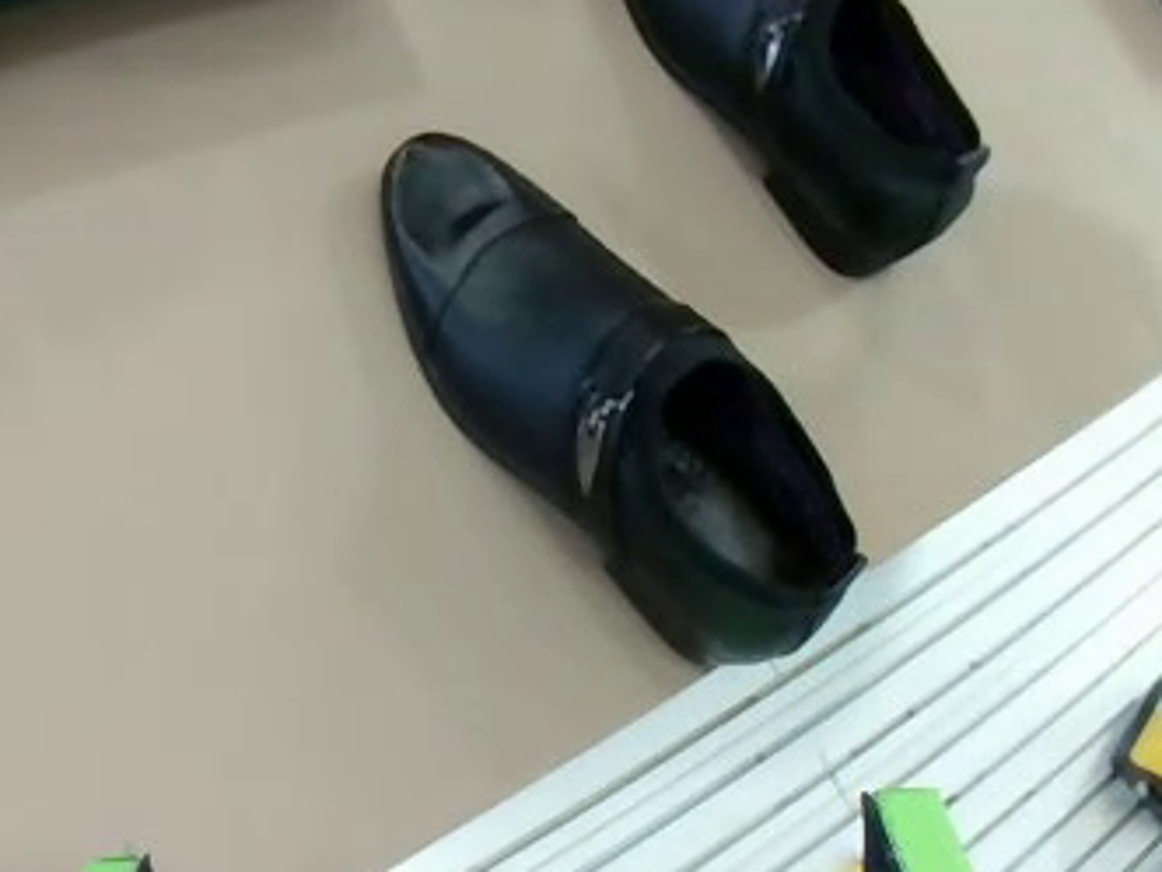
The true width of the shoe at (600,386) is 3.8 inches.
